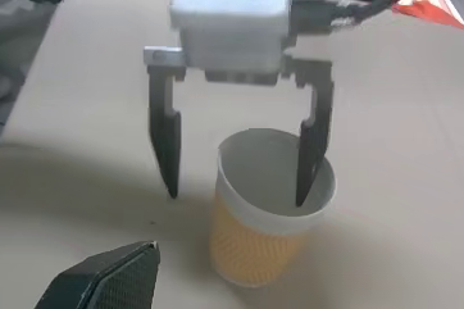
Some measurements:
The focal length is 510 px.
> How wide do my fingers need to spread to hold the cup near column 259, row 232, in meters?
Maybe 0.063 m.
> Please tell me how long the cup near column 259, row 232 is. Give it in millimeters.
Around 98 mm, longest side.
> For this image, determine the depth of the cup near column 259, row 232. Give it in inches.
Roughly 11.3 in from the viewpoint.
